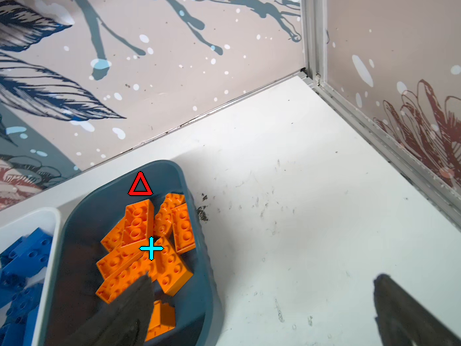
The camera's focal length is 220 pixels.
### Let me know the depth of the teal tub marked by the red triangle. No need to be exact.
Estimated at 0.33 metres.

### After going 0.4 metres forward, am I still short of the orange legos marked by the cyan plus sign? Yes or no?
No

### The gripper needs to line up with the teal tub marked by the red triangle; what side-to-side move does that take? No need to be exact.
0.18 metres left, roughly.

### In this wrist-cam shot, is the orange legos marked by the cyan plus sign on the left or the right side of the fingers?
Left.

